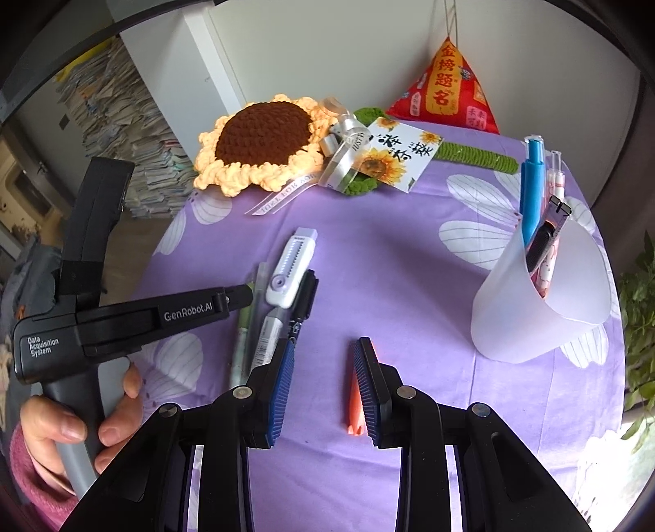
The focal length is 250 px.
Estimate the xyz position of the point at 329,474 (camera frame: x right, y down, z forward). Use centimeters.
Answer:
(0.3, 13.6, 13.8)

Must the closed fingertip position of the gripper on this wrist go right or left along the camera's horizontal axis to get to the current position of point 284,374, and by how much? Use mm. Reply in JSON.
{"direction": "left", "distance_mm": 18}

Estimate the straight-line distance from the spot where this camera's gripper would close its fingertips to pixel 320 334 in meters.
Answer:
0.063

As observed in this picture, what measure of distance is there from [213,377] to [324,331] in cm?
10.4

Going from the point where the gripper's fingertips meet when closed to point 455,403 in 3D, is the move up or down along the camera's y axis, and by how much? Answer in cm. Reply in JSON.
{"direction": "down", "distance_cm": 5.1}

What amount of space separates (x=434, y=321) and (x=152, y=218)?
1627mm

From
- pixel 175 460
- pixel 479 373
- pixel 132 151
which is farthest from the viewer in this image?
pixel 132 151

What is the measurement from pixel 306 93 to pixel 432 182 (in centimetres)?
44.6

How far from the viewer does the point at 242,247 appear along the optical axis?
25.3 centimetres

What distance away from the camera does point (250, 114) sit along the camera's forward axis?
0.800 ft

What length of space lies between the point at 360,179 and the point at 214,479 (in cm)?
25.0

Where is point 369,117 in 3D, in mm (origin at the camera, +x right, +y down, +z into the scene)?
(59, -218, 286)

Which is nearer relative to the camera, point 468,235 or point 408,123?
point 468,235

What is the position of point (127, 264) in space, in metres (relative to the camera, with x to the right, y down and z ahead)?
(-1.133, -0.087, 1.113)

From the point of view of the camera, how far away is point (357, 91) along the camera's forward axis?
45.3cm

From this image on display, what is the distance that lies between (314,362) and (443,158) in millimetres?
265

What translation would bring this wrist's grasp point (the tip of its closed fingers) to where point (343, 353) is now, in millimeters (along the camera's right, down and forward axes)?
(12, 18, 52)

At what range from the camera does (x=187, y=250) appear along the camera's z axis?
0.271 m

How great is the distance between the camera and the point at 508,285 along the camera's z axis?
11.0 centimetres

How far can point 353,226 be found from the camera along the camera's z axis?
0.236 metres

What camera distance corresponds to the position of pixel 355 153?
0.731ft

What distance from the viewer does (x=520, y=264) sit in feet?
0.318

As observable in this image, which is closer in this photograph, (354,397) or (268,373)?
(268,373)

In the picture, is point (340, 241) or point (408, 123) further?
point (408, 123)

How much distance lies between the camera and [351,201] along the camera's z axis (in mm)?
252

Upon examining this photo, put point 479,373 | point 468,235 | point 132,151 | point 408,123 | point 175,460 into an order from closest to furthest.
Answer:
point 175,460
point 479,373
point 468,235
point 408,123
point 132,151

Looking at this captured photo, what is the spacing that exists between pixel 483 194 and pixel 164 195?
129.3cm
